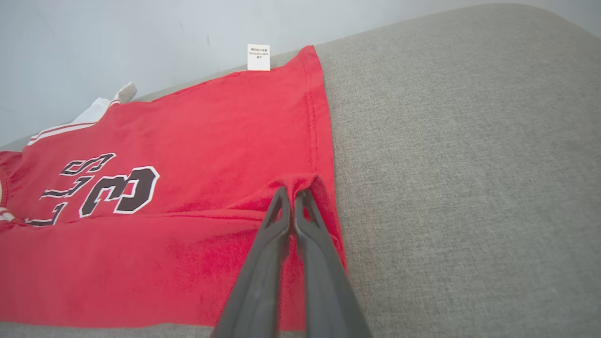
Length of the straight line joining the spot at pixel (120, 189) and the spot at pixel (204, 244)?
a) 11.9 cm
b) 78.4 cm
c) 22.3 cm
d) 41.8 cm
a
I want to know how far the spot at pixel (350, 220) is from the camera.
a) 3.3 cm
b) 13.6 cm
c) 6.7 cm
b
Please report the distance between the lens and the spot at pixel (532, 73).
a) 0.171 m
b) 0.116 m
a
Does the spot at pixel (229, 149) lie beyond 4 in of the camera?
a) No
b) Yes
b
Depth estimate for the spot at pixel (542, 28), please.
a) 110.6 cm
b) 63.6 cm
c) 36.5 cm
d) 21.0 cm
d
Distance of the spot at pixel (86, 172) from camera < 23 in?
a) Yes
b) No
a
